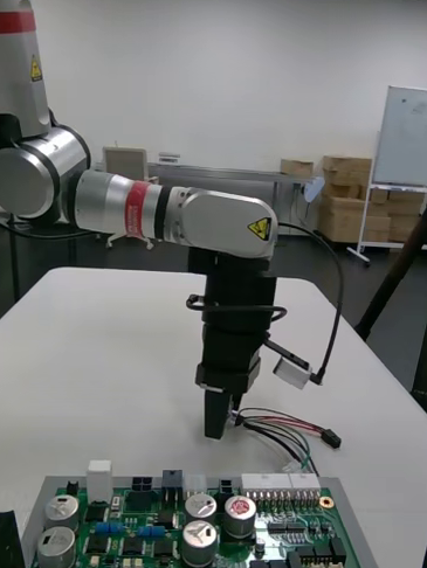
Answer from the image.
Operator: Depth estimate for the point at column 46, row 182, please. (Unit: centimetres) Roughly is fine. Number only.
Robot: 47
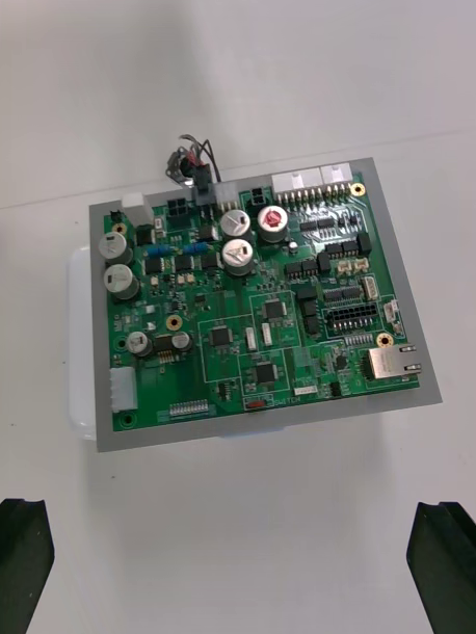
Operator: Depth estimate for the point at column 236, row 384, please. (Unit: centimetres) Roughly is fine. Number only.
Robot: 23
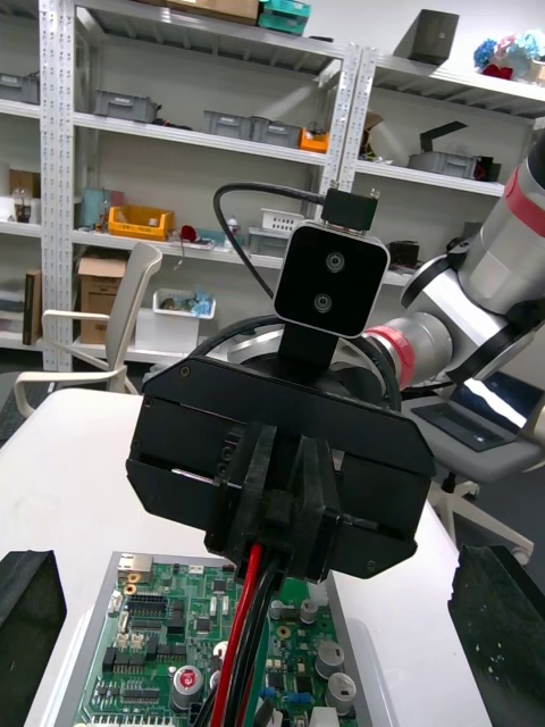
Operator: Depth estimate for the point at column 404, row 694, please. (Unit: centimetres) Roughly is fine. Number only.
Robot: 44
